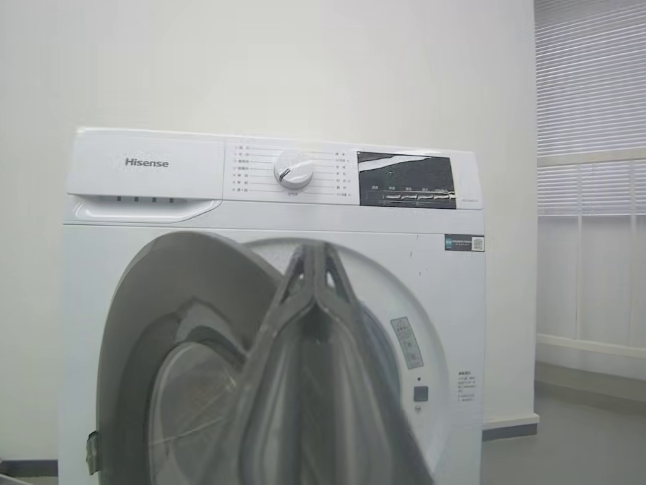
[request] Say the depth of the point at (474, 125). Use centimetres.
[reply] It's roughly 123.8 centimetres from the lens.
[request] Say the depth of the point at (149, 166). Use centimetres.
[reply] It's roughly 43.4 centimetres from the lens.
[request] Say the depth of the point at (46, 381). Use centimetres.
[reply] It's roughly 92.7 centimetres from the lens.
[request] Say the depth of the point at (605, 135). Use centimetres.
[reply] It's roughly 145.5 centimetres from the lens.
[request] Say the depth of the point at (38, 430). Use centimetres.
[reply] It's roughly 92.9 centimetres from the lens.
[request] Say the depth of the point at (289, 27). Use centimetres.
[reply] It's roughly 104.3 centimetres from the lens.
